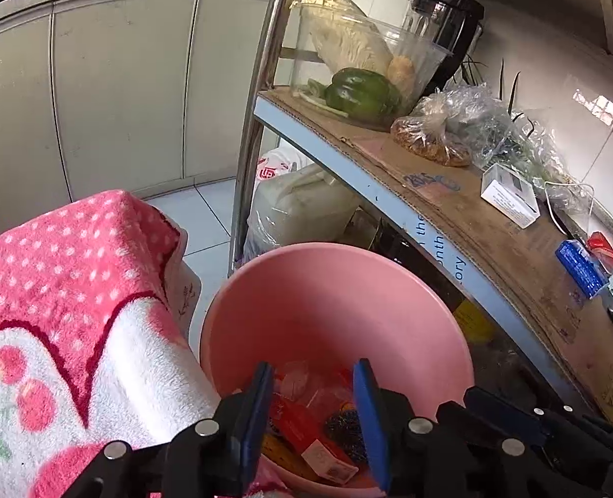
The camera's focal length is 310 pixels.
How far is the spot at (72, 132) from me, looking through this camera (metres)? I'd estimate 0.645 metres.
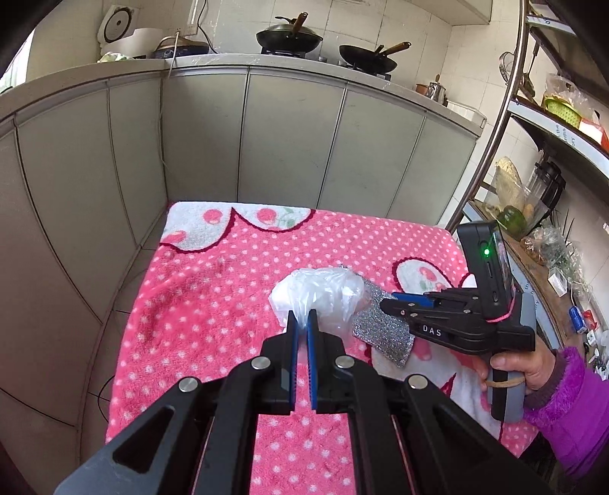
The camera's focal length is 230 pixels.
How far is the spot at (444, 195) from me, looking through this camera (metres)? I'd estimate 1.142 metres.
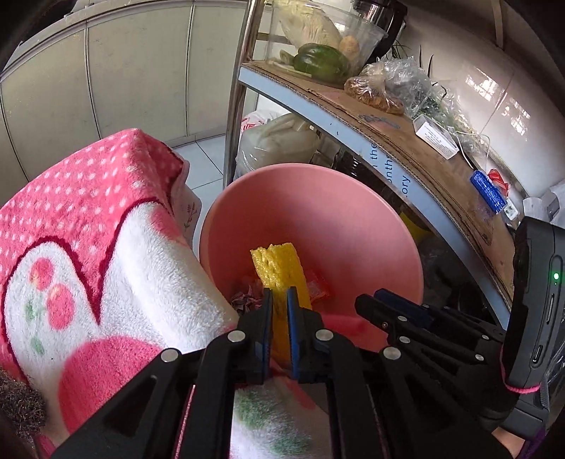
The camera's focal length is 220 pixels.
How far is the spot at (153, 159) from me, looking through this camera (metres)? I'd estimate 0.190 metres.
